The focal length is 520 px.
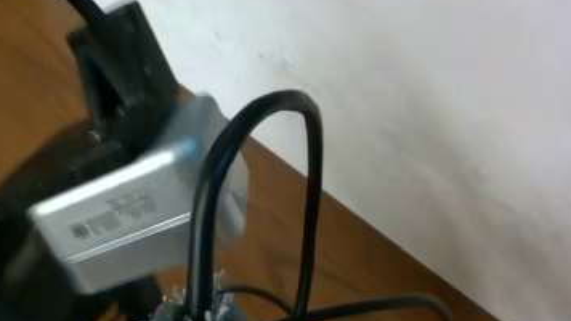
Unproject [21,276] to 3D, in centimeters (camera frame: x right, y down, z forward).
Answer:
(-7.1, 3.2, 13.0)

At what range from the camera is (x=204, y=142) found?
0.377 ft

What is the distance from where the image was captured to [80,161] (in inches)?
4.35

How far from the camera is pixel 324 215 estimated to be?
60.2 cm

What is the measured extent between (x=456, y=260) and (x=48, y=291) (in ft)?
1.50

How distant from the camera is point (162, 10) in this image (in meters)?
0.63

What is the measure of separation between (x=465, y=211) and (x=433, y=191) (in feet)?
0.10

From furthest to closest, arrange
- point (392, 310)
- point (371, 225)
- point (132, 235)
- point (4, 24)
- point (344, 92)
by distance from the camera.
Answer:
point (4, 24)
point (371, 225)
point (392, 310)
point (344, 92)
point (132, 235)

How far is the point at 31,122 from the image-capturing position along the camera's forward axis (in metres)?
0.68

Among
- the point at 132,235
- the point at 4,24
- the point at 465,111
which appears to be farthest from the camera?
the point at 4,24

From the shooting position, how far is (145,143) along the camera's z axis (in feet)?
0.36

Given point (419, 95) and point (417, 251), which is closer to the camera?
point (419, 95)

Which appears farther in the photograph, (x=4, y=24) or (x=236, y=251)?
(x=4, y=24)

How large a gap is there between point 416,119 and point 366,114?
52mm

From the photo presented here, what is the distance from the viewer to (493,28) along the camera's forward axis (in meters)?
0.36

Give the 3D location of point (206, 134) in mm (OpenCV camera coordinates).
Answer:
(-18, -6, 118)

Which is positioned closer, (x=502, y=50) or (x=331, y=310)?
(x=502, y=50)

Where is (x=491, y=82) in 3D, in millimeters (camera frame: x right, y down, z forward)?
(136, -53, 382)

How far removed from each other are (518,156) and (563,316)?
16.1 cm

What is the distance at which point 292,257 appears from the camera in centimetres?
56.7

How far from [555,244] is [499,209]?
45 millimetres

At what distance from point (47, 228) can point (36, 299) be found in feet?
0.10

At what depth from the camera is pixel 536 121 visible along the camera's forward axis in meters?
0.38
